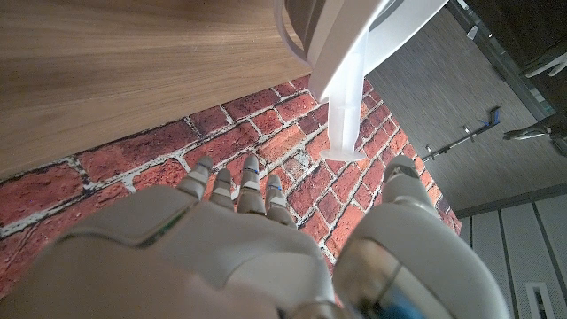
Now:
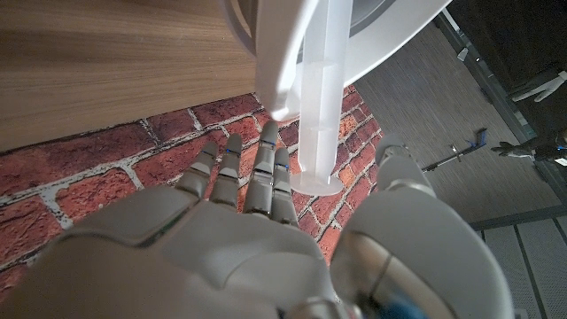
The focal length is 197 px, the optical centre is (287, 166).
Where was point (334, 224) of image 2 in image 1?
[353, 203]
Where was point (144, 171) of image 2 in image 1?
[193, 160]
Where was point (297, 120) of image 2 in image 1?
[313, 109]
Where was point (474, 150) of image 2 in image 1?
[487, 129]
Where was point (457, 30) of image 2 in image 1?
[465, 8]
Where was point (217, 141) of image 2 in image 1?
[247, 132]
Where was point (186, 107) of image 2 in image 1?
[219, 104]
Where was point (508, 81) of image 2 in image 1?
[521, 56]
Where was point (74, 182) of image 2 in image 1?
[143, 170]
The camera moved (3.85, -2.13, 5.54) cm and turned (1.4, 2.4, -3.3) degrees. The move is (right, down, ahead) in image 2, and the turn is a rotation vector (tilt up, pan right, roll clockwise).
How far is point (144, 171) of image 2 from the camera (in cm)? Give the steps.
In image 1: (193, 160)
Lens distortion: small
With the camera's turn undone = (193, 160) rotated by (-1.4, -2.4, 3.3) degrees = (183, 159)
Shift in x = 183 − 144 = 39 px
Pixels from centre = 183 − 287 = -104 px
Depth = (focal length × move right − pixels from centre × move ahead) ÷ shift = (197 × 3.85 − (-104) × 5.54) ÷ 39 = (758.45 − (-576.16)) ÷ 39 = 1334.61 ÷ 39 = 34.2 cm
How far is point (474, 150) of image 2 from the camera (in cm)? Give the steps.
In image 1: (487, 129)
Lens distortion: small
With the camera's turn undone = (487, 129) rotated by (-1.4, -2.4, 3.3) degrees = (472, 146)
Shift in y = 146 − 150 = -4 px, too small to triangulate
Depth ≈ 155.2 cm
